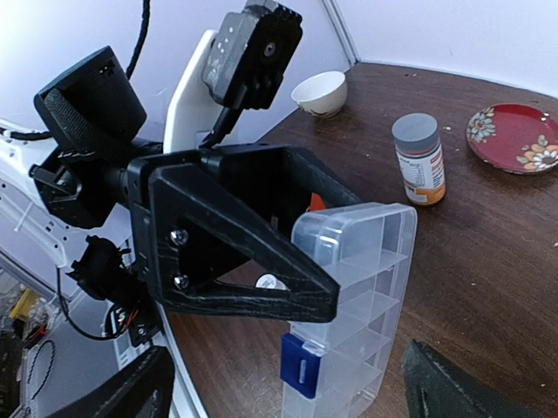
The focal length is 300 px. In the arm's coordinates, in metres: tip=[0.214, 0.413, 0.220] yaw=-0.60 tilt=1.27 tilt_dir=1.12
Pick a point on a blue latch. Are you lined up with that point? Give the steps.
Blue latch: pixel (299, 363)
Going straight down, the gripper lands at: (306, 375)
Error right in the picture ≈ -0.001 m
Error up in the picture ≈ 0.004 m
Picture right, in the arm's axes = (cos(yaw), sin(yaw)) = (cos(-0.60), sin(-0.60)) = (0.825, -0.565)
Picture up, in the arm's axes = (-sin(yaw), cos(yaw)) = (0.565, 0.825)
Move = error right × picture right + error up × picture up = -0.001 × (0.825, -0.565) + 0.004 × (0.565, 0.825) = (0.001, 0.004) m
Goal = tip + move = (0.214, 0.413) + (0.001, 0.004) = (0.215, 0.417) m
Distance to move = √(0.001² + 0.004²) = 0.004 m
Lined up (within 0.02 m)? 0.004 < 0.02, so yes
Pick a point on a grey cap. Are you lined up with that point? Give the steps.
Grey cap: pixel (415, 130)
Going straight down, the gripper lands at: (306, 375)
Error right in the picture ≈ 0.109 m
Error up in the picture ≈ 0.232 m
Picture right, in the arm's axes = (cos(yaw), sin(yaw)) = (cos(-0.60), sin(-0.60)) = (0.825, -0.565)
Picture up, in the arm's axes = (-sin(yaw), cos(yaw)) = (0.565, 0.825)
Move = error right × picture right + error up × picture up = 0.109 × (0.825, -0.565) + 0.232 × (0.565, 0.825) = (0.221, 0.130) m
Goal = tip + move = (0.214, 0.413) + (0.221, 0.130) = (0.435, 0.543) m
Distance to move = √(0.221² + 0.130²) = 0.256 m
Lined up (within 0.02 m)? 0.256 ≥ 0.02, so no
